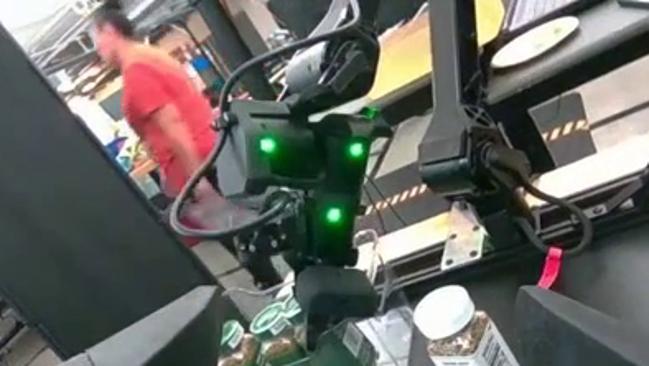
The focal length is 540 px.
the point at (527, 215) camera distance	579 mm
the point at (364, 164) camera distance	455 mm
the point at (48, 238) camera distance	1556 mm
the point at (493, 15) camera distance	966 mm
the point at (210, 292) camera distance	102 mm
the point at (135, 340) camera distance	77 mm
